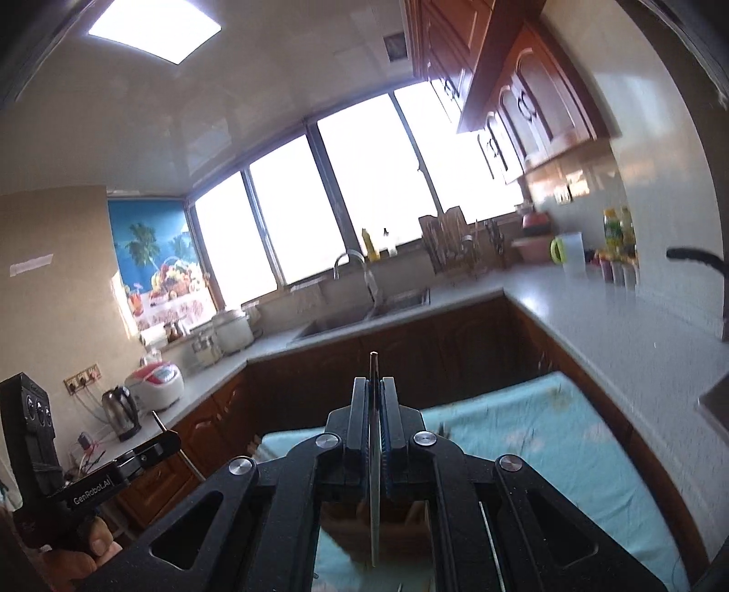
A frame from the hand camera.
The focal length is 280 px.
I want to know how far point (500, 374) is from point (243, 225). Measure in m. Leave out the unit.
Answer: 2.14
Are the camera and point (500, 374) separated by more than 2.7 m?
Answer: No
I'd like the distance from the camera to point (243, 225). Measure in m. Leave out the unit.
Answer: 2.08
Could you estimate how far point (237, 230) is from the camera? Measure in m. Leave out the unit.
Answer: 2.10
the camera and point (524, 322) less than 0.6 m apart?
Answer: No
